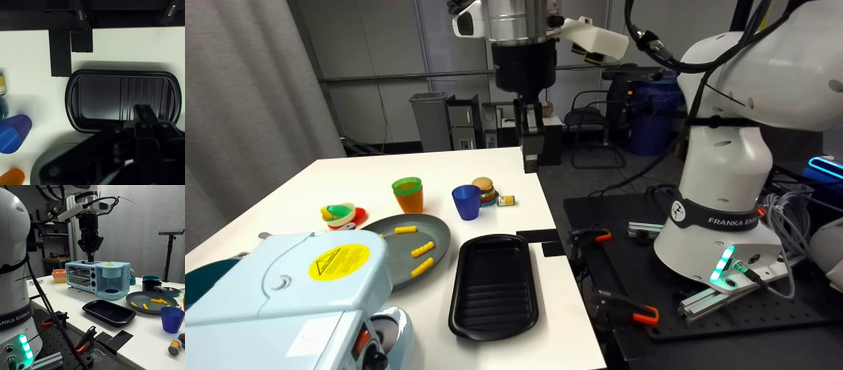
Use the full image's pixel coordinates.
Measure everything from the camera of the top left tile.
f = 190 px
Input: Depth of the black tray at pixel 101,98 from the viewer?
A) 178.4 centimeters
B) 90.1 centimeters
C) 23.0 centimeters
D) 45.6 centimeters
Output: D) 45.6 centimeters
Input: Camera distance of the spot at 94,87?
A) 45.1 centimeters
B) 11.6 centimeters
C) 22.9 centimeters
Output: A) 45.1 centimeters
Input: Compare the depth of the spot at 8,49 and the spot at 129,135. Which is farther?
A) the spot at 8,49
B) the spot at 129,135
Output: A) the spot at 8,49
Input: Estimate depth: the spot at 98,41.
A) 19.4 centimeters
B) 42.5 centimeters
C) 93.3 centimeters
Output: B) 42.5 centimeters
Input: Please report the distance between the lens and the spot at 149,95.
A) 161.1 centimeters
B) 83.2 centimeters
C) 42.9 centimeters
D) 311.9 centimeters
Output: C) 42.9 centimeters
